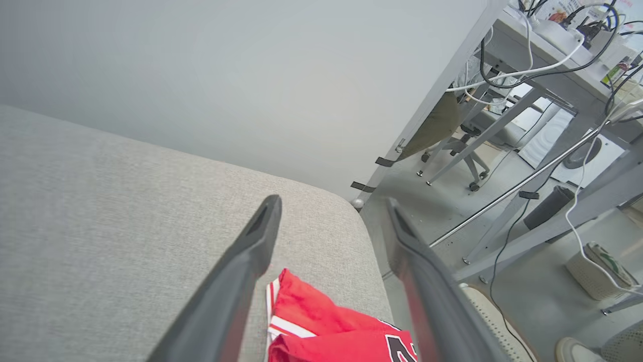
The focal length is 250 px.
Is pixel 245,280 set back farther from the camera than pixel 353,272? True or false? Answer: False
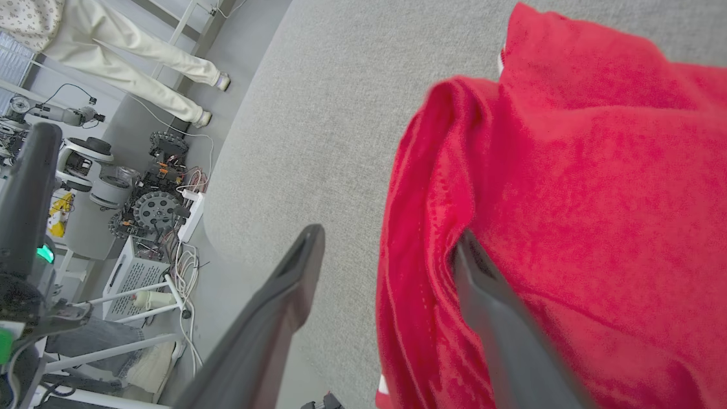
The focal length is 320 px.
Is pixel 344,150 set back farther from the camera than pixel 256,28? True or false? Answer: False
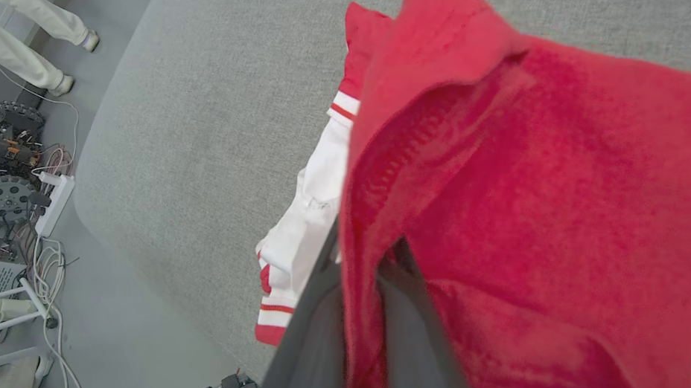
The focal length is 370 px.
Is pixel 53,173 set back farther from the camera than pixel 147,91? True or false? Answer: True
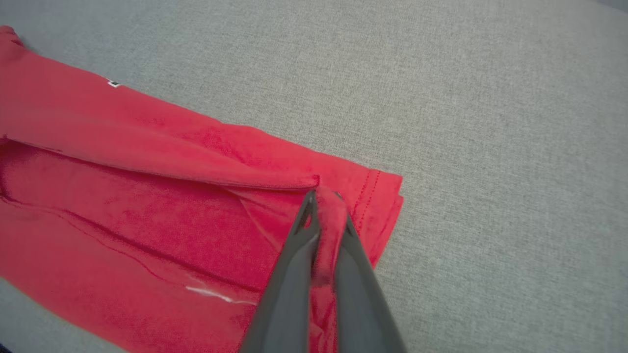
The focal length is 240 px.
Is pixel 82,88 set back farther from the camera than the red hem at 382,196? True or false? Answer: True
